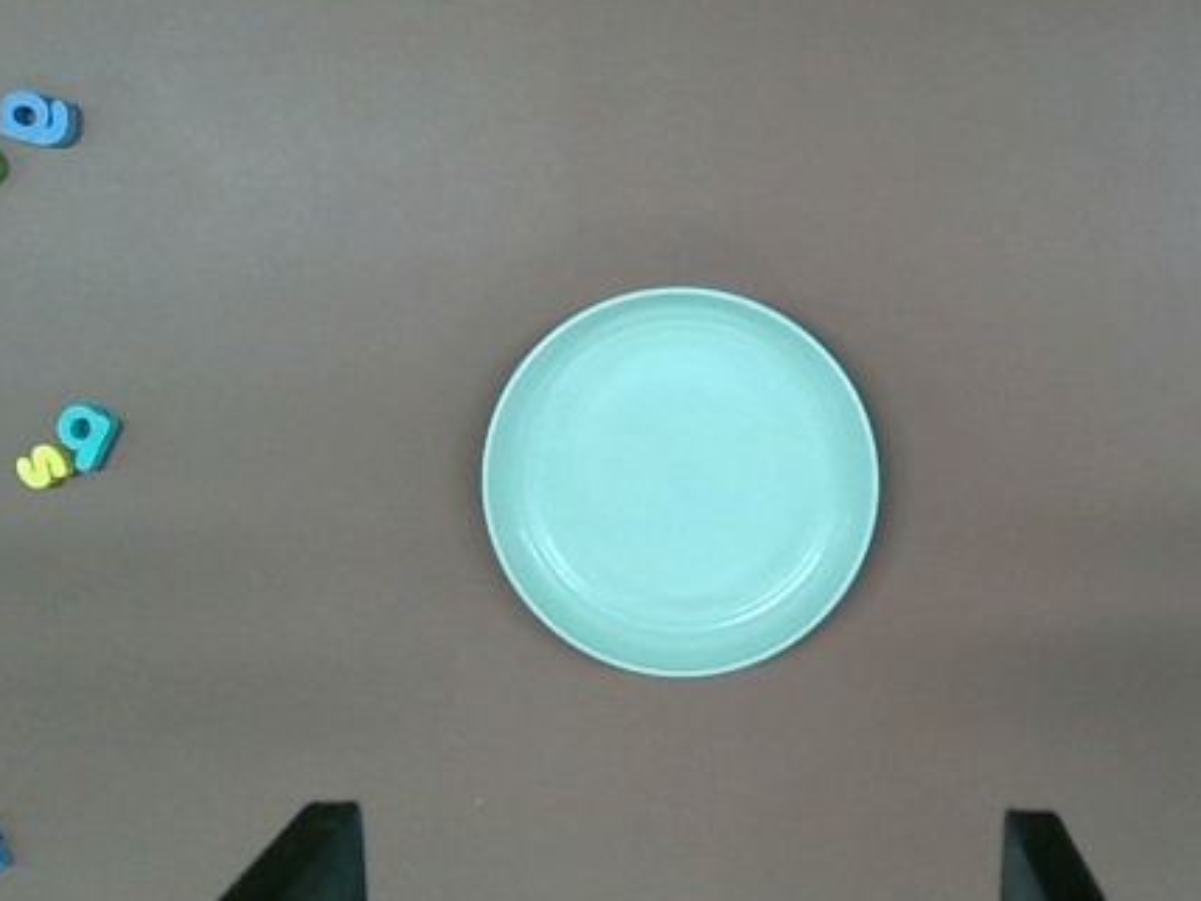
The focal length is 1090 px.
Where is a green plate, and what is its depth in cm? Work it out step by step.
Position in the image: (680, 481)
Edges: (541, 342), (821, 622)
Apparent size = sqrt((821 - 541)^2 + (622 - 342)^2) = 396 px
True size: about 19.9 cm
Distance = focal length * true size / apparent size = 1090 * 19.9 / 396 = 54.8 cm
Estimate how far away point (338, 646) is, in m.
0.582
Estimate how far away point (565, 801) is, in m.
0.594
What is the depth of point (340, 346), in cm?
55.9
